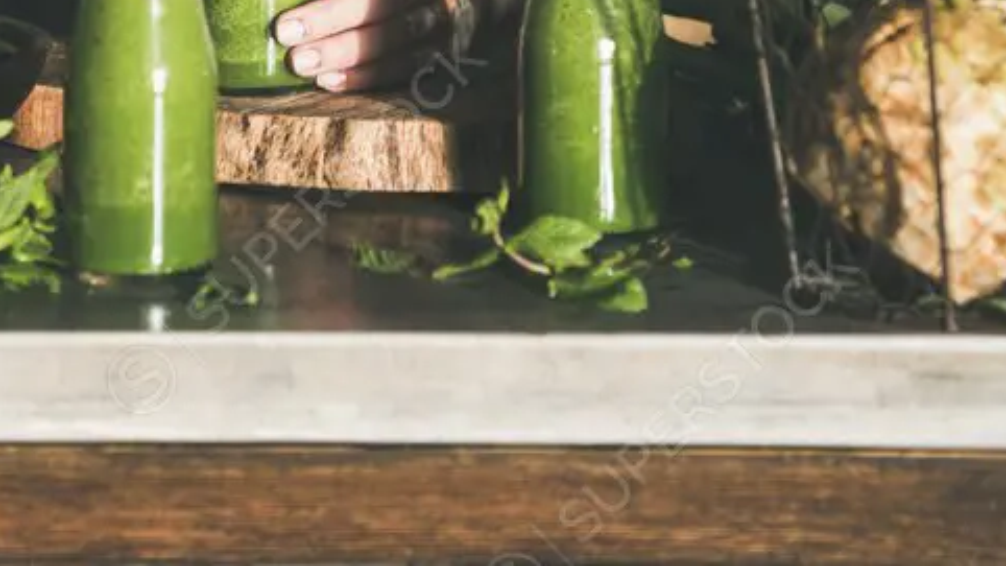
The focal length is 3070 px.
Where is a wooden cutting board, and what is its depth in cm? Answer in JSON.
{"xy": [347, 128], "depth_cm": 142.4}
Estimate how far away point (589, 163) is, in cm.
133.6
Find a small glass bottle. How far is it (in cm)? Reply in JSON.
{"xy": [140, 90], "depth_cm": 128.4}
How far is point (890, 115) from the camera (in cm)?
122.8
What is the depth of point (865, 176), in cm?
124.7
